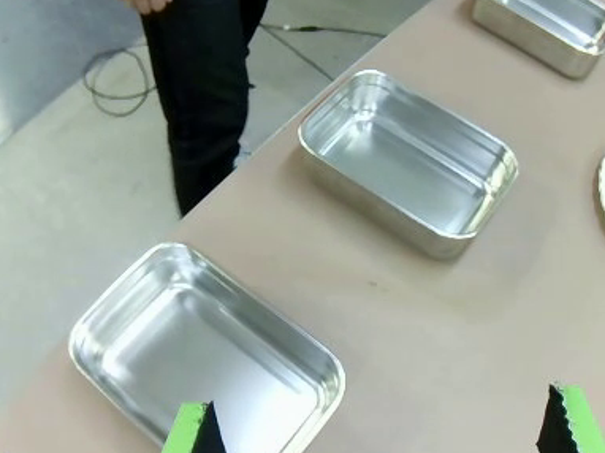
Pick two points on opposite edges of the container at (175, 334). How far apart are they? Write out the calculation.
True size ≈ 13.0 cm
Edge pixels: (149, 435), (260, 303)
Apparent size = √((260 − 149)² + (435 − 303)²) = 172 px
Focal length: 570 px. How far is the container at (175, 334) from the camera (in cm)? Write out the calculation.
Depth = focal length × true size / apparent size = 570 × 13.0 / 172 = 43.1 cm
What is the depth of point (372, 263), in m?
0.505
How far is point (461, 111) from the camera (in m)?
0.606
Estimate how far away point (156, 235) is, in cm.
150.0
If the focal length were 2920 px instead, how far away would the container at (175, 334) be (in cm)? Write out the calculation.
Depth = focal length × true size / apparent size = 2920 × 13.0 / 172 = 220.7 cm
